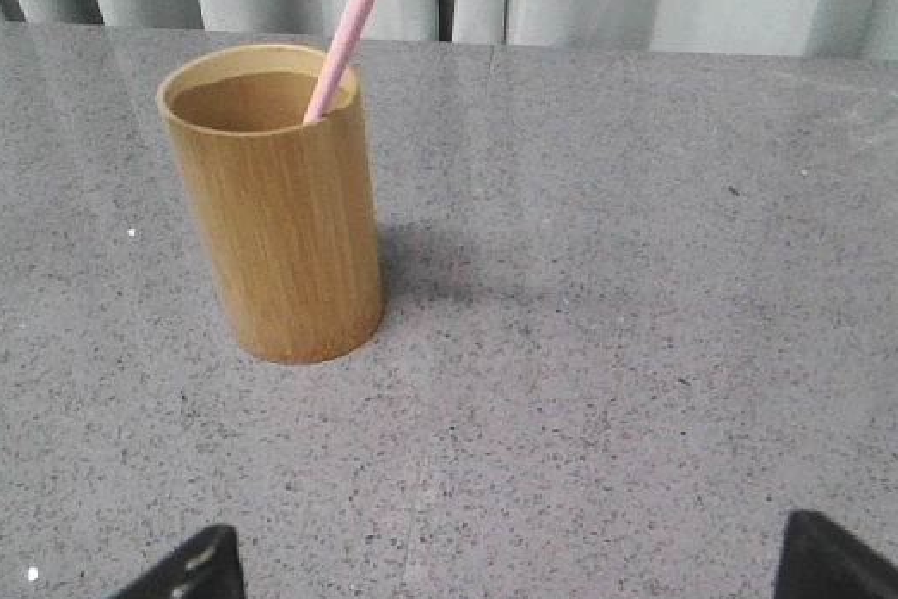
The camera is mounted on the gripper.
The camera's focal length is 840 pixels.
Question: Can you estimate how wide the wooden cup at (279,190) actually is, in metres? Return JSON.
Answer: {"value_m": 0.076}

